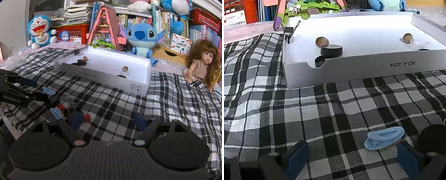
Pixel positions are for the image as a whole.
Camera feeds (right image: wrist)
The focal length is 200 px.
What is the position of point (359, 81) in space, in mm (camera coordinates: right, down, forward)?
(30, -10, 241)

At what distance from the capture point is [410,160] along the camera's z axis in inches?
4.18

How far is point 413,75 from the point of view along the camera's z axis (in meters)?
0.25

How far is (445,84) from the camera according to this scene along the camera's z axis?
0.759ft

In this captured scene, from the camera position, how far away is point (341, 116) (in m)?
0.19

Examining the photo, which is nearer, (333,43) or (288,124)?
(288,124)

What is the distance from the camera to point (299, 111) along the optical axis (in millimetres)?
196

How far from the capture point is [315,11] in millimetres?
436

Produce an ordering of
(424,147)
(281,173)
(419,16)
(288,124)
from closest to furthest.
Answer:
1. (281,173)
2. (424,147)
3. (288,124)
4. (419,16)

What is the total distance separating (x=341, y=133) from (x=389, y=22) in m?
0.34

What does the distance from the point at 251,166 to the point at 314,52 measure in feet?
0.79

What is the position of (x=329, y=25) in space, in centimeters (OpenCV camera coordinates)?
(-1.3, -14.0, 40.8)

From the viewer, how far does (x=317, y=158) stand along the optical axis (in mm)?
157

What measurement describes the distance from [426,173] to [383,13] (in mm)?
418

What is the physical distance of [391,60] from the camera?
0.772ft

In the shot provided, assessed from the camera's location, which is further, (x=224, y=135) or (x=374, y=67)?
(x=374, y=67)

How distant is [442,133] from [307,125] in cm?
12.4

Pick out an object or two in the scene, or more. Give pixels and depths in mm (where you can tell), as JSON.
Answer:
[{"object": "white box", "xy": [382, 68], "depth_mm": 240}, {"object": "flat black disc", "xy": [319, 60]}, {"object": "thick black disc", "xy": [331, 51], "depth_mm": 287}, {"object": "round black disc", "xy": [434, 140], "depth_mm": 149}, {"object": "light blue clip", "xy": [383, 138], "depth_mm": 158}, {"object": "black binder clip", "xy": [288, 31], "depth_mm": 318}]
